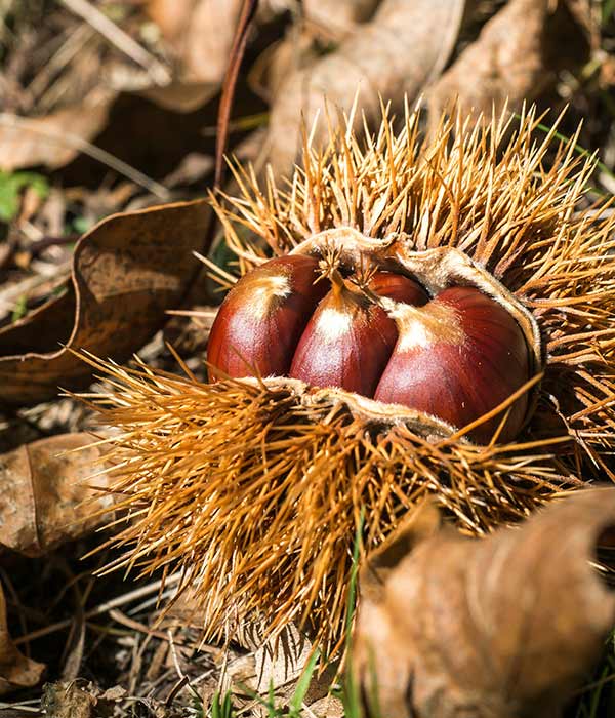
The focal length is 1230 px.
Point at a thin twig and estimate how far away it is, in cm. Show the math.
Position in the image: (101, 607)
Edges: (13, 642), (179, 576)
Apparent size = √((179 - 13)² + (642 - 576)²) = 179 px
Physical size ≈ 3.5 cm
Distance = focal length · physical size / apparent size = 1230 · 3.5 / 179 = 24.1 cm
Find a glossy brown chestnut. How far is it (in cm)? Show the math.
Position in the image: (457, 361)
Edges: (396, 318), (525, 402)
Apparent size = √((525 - 396)² + (402 - 318)²) = 154 px
Physical size ≈ 2.4 cm
Distance = focal length · physical size / apparent size = 1230 · 2.4 / 154 = 19.2 cm
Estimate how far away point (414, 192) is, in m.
0.216
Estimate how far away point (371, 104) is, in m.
0.280
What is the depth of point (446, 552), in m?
0.166
